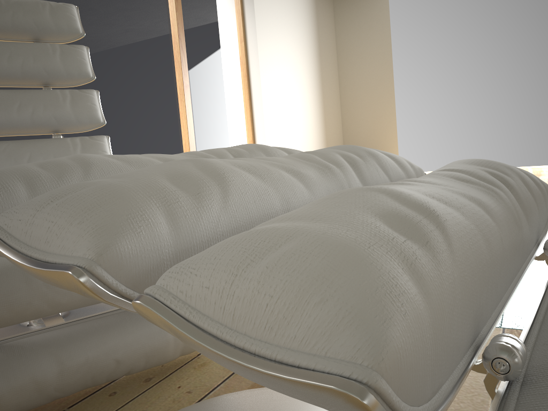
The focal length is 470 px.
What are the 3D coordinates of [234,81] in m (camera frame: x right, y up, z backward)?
(-0.37, 1.03, -4.44)

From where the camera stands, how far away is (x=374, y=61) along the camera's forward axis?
20.1 feet

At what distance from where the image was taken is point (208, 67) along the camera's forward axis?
410cm

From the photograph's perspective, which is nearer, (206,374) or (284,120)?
(206,374)

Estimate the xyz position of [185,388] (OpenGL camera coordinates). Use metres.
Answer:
(-0.16, -0.37, -0.88)

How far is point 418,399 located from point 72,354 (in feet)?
2.56

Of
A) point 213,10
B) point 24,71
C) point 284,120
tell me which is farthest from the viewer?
point 284,120

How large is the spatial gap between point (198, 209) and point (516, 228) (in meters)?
0.26

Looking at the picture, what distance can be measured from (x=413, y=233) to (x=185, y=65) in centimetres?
378

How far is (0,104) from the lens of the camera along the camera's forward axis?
132 cm

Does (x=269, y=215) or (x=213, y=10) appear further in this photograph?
(x=213, y=10)

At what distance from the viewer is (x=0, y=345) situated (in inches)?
31.3

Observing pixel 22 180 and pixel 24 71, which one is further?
pixel 24 71

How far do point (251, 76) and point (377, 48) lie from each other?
7.39 ft

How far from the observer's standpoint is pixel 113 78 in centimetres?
317

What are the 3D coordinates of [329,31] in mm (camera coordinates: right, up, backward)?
(718, 2068, -6153)

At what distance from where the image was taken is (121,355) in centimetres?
87

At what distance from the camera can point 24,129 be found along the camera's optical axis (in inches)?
54.2

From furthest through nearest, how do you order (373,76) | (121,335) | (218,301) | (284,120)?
1. (373,76)
2. (284,120)
3. (121,335)
4. (218,301)

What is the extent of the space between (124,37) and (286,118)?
211 cm

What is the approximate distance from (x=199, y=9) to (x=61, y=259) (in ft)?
13.5

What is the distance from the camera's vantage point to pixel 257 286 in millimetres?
197

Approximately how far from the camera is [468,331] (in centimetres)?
26
